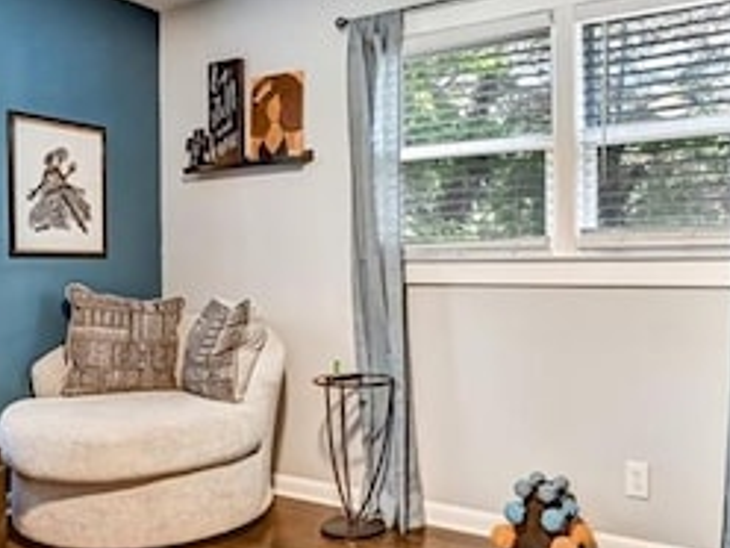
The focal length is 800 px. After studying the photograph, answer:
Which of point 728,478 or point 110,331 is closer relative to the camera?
point 728,478

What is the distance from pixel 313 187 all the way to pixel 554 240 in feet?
4.00

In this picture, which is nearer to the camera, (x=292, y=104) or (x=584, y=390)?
(x=584, y=390)

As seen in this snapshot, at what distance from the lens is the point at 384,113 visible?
339 cm

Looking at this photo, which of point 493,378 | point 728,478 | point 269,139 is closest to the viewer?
point 728,478

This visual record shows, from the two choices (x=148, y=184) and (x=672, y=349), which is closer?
(x=672, y=349)

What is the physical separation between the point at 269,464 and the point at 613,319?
1696 millimetres

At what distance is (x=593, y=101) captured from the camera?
300 centimetres

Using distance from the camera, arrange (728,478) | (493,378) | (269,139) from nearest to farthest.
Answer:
(728,478) → (493,378) → (269,139)

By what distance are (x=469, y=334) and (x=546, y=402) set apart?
0.42 m

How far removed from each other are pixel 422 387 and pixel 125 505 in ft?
4.11

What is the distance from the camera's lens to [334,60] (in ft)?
12.1

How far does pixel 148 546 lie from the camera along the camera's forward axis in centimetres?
312

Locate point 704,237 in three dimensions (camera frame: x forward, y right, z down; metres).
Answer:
(2.75, 1.20, -0.13)

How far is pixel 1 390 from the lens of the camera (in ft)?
12.1

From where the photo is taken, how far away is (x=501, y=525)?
305 cm

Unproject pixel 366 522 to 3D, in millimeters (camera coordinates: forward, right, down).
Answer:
(3366, 15, 1042)

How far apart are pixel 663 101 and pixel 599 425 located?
122cm

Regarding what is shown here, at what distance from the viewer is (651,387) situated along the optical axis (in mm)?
2853

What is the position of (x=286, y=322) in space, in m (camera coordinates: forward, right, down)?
(3.87, -0.36, 0.23)

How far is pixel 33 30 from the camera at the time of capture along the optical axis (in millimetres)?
3789

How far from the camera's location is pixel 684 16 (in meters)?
2.78

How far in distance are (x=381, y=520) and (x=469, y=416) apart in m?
0.58
